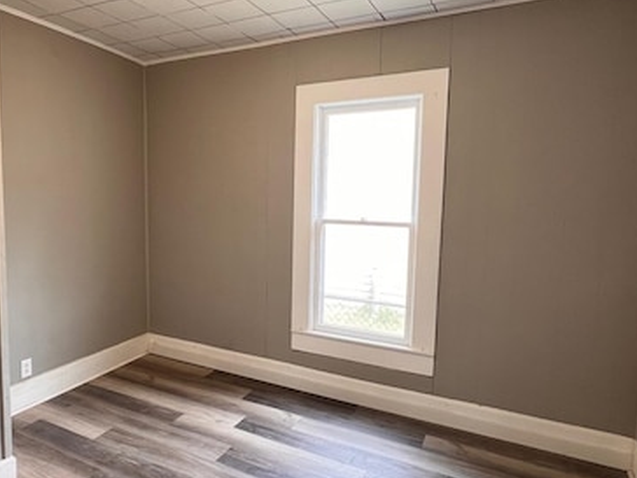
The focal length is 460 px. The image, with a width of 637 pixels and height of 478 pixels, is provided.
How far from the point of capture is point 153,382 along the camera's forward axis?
3318 mm

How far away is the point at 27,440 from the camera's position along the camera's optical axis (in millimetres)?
2408

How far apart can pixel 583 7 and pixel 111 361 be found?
383cm

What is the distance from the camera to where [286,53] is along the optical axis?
3283 mm

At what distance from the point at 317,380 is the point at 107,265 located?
1.85m

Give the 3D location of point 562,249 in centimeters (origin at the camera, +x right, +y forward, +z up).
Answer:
(130, 279, -6)

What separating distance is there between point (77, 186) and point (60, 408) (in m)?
1.54

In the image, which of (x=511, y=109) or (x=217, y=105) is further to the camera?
(x=217, y=105)

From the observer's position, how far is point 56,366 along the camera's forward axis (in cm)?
298

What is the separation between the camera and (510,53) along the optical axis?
2.81 m

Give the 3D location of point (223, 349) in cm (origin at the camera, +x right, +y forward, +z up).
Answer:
(-80, 365, -90)

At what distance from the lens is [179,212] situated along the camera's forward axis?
3.70 m

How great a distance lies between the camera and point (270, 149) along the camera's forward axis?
11.1 feet

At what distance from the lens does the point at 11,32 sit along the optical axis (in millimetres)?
2536

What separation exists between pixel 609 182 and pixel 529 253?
1.70 ft

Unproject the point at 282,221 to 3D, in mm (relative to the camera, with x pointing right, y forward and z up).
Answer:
(-294, 3395, 131)

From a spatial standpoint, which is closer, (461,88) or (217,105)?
(461,88)

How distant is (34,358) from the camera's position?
110 inches

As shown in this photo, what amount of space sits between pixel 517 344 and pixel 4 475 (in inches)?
111

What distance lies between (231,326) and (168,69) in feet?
7.12
